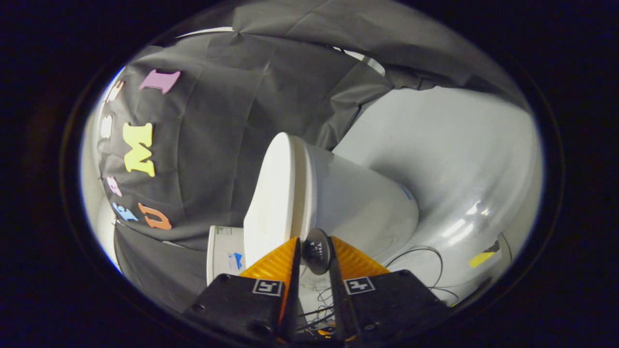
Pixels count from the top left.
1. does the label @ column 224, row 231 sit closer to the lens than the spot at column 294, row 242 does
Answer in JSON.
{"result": false}
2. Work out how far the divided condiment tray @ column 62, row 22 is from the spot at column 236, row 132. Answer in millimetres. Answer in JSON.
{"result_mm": null}
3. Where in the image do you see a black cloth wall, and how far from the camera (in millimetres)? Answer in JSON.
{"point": [232, 121], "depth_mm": 765}
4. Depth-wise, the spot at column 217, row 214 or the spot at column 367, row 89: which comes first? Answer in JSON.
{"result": "spot at column 367, row 89"}
